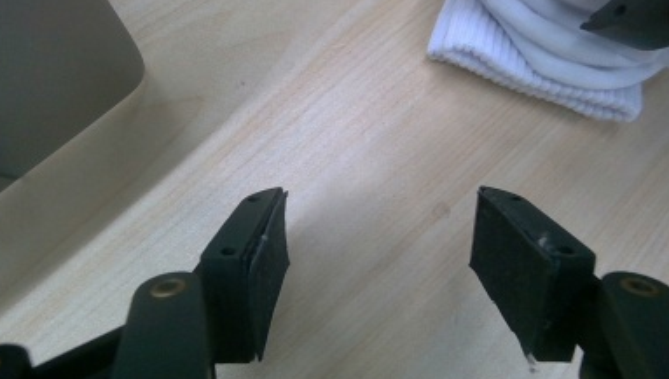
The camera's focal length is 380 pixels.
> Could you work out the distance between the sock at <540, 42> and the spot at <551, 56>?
roughly 0.007 m
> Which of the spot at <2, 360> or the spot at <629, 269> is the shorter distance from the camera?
the spot at <2, 360>
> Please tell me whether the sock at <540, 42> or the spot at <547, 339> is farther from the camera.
the sock at <540, 42>
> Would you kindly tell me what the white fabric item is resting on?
On a light wood-grain surface.
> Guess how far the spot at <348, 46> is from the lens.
roughly 0.145 m
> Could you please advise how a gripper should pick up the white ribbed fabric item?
Pinch a fold of the soft fabric gently but firmly so that it doesn't slip out or unfold.
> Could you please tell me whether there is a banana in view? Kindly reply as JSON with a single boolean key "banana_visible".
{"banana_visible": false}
